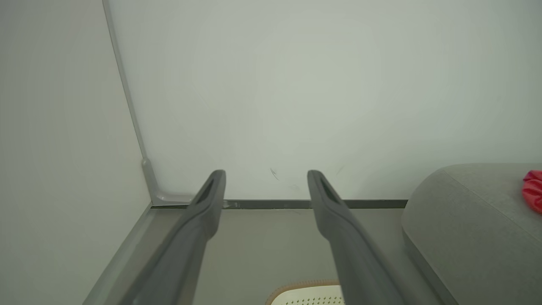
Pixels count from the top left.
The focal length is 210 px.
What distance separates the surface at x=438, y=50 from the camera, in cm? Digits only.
63.9
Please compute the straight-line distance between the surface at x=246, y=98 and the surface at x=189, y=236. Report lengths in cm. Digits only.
70.2
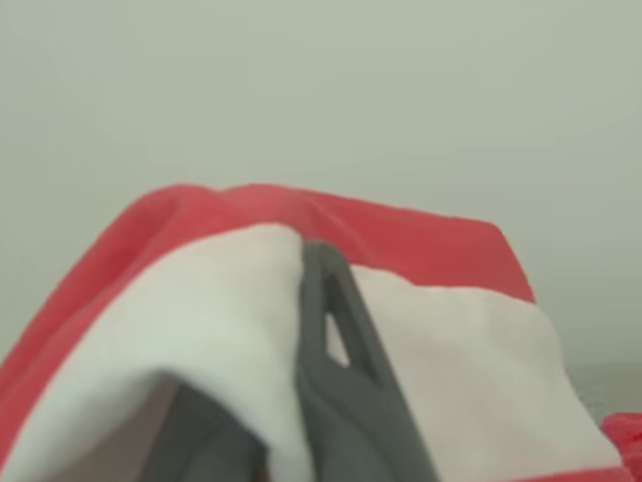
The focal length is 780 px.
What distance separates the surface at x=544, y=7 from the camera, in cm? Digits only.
71.4
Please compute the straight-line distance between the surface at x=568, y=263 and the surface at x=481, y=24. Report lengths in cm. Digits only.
24.5
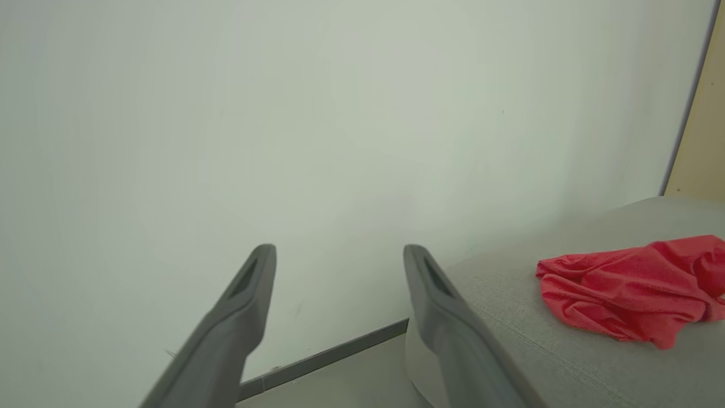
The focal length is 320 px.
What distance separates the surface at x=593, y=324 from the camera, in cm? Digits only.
40.7
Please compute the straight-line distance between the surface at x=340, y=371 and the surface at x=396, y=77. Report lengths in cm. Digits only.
74.4
